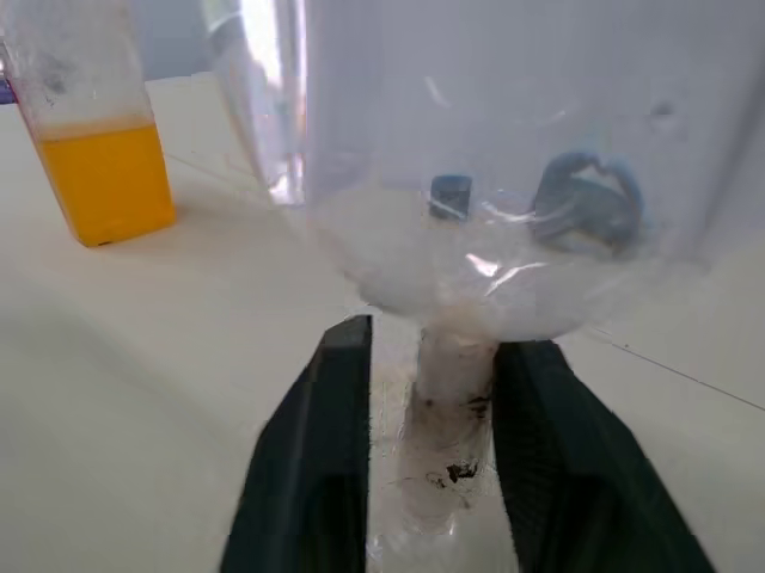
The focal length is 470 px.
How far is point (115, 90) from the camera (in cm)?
24.1
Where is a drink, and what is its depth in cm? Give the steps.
Position in the image: (123, 208)
Edge pixels: (95, 124), (119, 240)
Span in the image = √((119 − 95)² + (240 − 124)²) = 118 px
True span ≈ 6.3 cm
Distance from the camera = focal length × true span / span in the image = 470 × 6.3 / 118 = 25.1 cm
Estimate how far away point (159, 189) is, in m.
0.268
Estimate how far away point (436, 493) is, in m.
0.091
